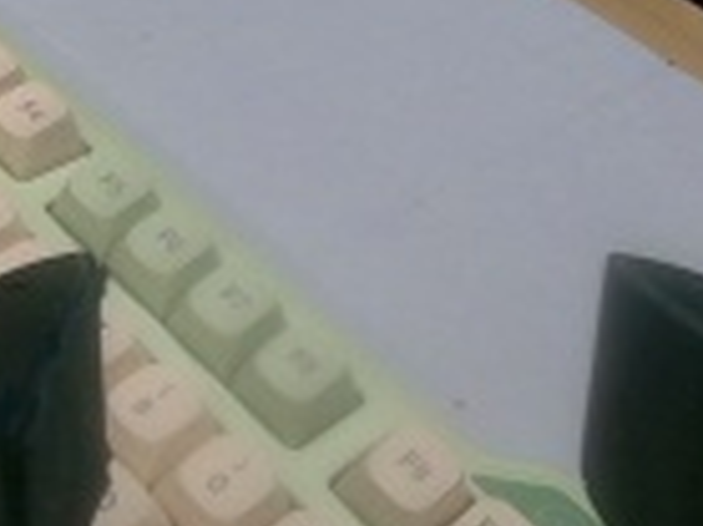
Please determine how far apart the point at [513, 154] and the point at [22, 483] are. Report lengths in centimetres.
approx. 28.5 cm

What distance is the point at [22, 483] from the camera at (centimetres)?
approx. 7.1 cm

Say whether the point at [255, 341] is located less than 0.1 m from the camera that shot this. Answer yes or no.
no

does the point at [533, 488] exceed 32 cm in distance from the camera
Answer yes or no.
no

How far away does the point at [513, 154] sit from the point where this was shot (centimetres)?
approx. 34.3 cm

